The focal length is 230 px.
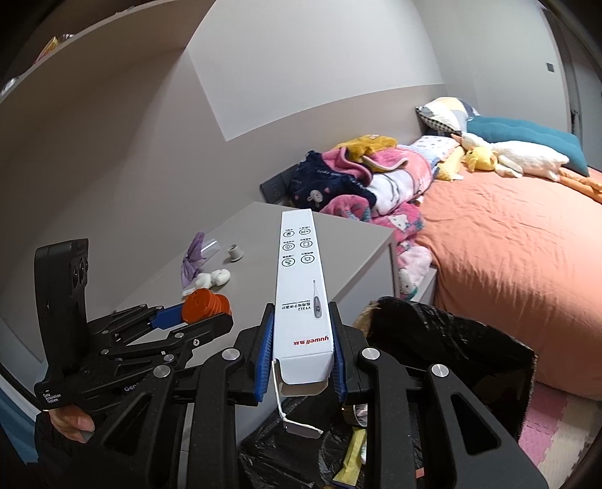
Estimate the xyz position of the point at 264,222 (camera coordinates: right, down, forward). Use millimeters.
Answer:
(-92, -77, 568)

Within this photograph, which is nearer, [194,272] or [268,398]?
[268,398]

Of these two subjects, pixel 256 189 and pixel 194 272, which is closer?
pixel 194 272

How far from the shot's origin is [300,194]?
0.715 meters

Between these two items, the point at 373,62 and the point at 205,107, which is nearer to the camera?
the point at 205,107

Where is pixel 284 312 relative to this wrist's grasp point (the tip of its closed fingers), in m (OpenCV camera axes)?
(-0.009, -0.009, -0.024)

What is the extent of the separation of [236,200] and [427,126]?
160.8cm

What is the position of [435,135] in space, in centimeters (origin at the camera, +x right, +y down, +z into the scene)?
(97.5, -86.1, 132.6)

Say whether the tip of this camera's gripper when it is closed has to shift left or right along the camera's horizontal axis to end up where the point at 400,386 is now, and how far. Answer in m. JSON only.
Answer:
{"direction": "right", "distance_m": 0.029}

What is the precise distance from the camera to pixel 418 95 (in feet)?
4.172

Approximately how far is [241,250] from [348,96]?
866 mm

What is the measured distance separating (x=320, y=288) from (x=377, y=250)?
0.266m

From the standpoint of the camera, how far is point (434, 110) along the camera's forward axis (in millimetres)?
1231

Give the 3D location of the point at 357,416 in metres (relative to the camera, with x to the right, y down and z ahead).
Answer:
(0.106, 0.311, 0.353)

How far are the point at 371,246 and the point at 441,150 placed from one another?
3.814ft

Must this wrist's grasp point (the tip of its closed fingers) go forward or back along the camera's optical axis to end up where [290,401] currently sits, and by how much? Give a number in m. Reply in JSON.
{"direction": "forward", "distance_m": 0.162}

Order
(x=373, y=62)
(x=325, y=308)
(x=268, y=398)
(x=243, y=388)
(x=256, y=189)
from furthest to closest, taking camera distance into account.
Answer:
(x=373, y=62) → (x=256, y=189) → (x=268, y=398) → (x=325, y=308) → (x=243, y=388)

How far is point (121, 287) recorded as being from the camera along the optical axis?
51.6cm

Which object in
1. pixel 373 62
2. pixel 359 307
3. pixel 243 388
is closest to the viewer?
pixel 243 388

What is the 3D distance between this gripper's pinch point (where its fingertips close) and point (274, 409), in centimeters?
27.0

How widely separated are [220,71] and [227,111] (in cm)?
14.8

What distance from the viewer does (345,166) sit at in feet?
2.115

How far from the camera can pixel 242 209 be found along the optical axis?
71.0 cm

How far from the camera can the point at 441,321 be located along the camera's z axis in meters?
0.316

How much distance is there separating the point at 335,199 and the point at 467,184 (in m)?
0.802

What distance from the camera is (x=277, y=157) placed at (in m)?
0.738

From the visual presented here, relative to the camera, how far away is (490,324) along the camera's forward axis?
54.7 centimetres
